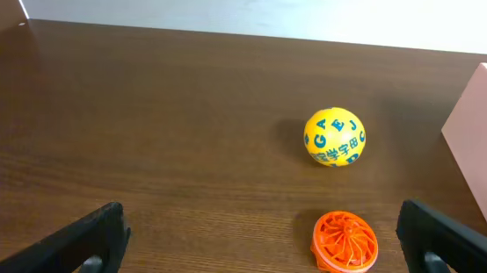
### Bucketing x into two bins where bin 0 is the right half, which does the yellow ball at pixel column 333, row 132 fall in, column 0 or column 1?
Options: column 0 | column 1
column 0

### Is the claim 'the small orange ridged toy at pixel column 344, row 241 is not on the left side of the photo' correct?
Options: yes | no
yes

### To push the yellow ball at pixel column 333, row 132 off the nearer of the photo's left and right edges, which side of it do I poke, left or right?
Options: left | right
left

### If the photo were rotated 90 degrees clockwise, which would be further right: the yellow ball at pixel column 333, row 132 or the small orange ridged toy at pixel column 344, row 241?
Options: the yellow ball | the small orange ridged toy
the yellow ball

